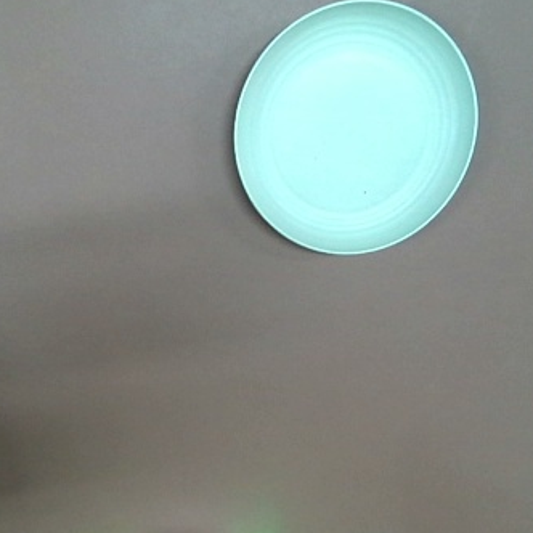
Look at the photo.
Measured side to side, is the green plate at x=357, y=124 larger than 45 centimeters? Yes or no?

No.

